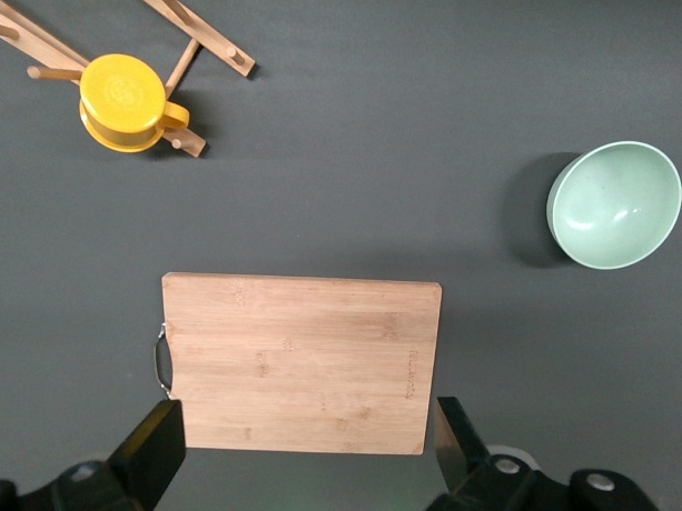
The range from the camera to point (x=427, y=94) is four hundred seventy-one millimetres.
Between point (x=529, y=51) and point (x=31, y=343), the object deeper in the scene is point (x=31, y=343).
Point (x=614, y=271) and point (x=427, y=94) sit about three hundred twelve millimetres from each other.
